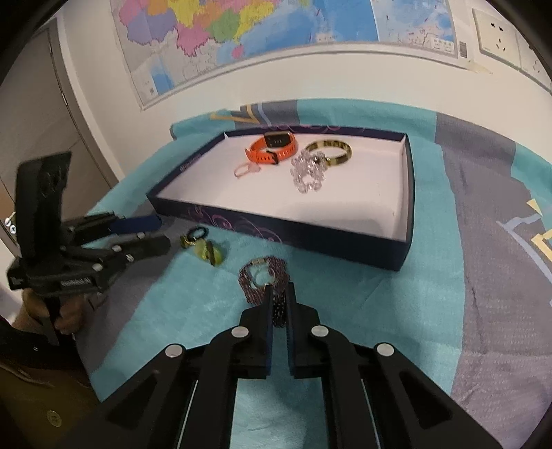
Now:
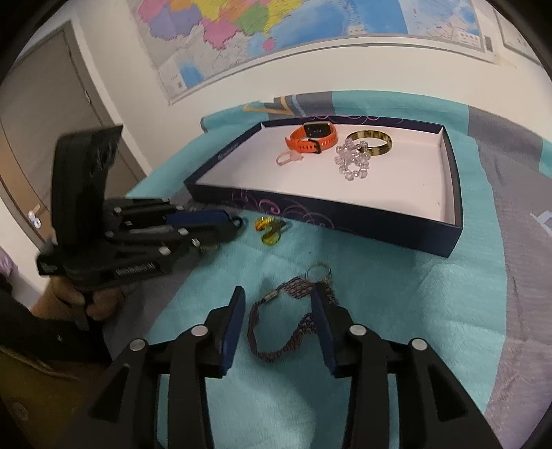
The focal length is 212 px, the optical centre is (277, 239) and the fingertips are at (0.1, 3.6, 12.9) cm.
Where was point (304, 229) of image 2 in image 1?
[253, 243]
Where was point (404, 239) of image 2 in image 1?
[351, 253]
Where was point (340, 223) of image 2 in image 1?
[287, 239]
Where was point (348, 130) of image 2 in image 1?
[308, 140]
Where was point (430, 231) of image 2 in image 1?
[377, 246]
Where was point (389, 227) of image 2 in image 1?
[333, 242]
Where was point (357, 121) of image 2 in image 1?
[318, 131]
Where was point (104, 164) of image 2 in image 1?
[56, 186]
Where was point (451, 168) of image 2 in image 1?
[409, 177]
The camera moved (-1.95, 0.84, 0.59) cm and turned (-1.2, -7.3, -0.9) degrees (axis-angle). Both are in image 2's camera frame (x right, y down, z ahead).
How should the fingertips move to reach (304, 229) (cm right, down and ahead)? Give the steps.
In image 1: (253, 243)
Lens distortion: small
Corrected for the turn = (253, 243) rotated by (1.2, 7.3, 0.9) degrees = (280, 238)
Shift in x = 280 - 304 = -24 px
Pixels from centre = 280 - 277 = 3 px
Depth = (focal length * move right - pixels from centre * move ahead) / shift = (212 * (-1.95) - 3 * 0.59) / (-24) = (-413.4 - 1.77) / (-24) = -415.17 / (-24) = 17.3 cm
Right of the camera = (x - centre x) * depth / focal length = (304 - 277) * 17.3 / 212 = 2.2 cm
Down from the camera = (y - centre y) * depth / focal length = (229 - 239) * 17.3 / 212 = -0.8 cm
From the fingertips = (right, down, depth) - fingertips = (2.2, -0.8, 17.3) - (0.1, 3.6, 12.9) = (2.1, -4.4, 4.4) cm
Would closing now pinch that exact spot? no
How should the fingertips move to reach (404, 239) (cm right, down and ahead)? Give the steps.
In image 1: (351, 253)
Lens distortion: too large to triangulate
Estimated depth ~ 12.8 cm
Right of the camera ~ 8.9 cm
Down from the camera ~ 0.0 cm
From the fingertips = (right, down, depth) - fingertips = (8.9, 0.0, 12.8) - (0.1, 3.6, 12.9) = (8.8, -3.6, -0.1) cm
Would closing now pinch that exact spot? no
